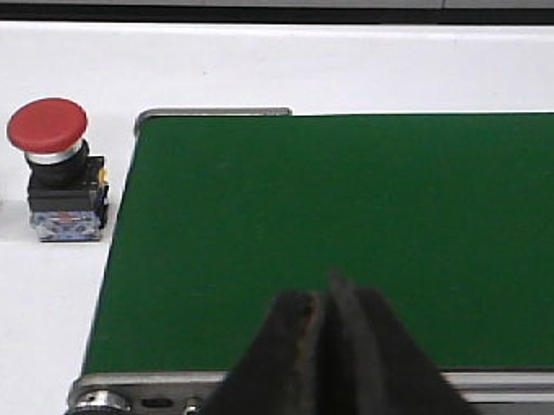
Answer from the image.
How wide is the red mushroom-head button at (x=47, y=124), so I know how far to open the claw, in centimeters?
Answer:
around 3.8 cm
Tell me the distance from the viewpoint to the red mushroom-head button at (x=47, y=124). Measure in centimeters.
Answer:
around 39.4 cm
